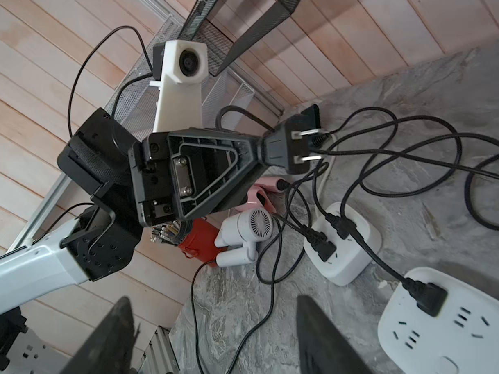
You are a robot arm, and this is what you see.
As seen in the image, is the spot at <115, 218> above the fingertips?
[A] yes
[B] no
[A]
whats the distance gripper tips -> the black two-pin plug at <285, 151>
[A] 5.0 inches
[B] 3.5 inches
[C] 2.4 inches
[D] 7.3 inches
[B]
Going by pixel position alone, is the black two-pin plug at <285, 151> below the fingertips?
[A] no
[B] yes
[A]
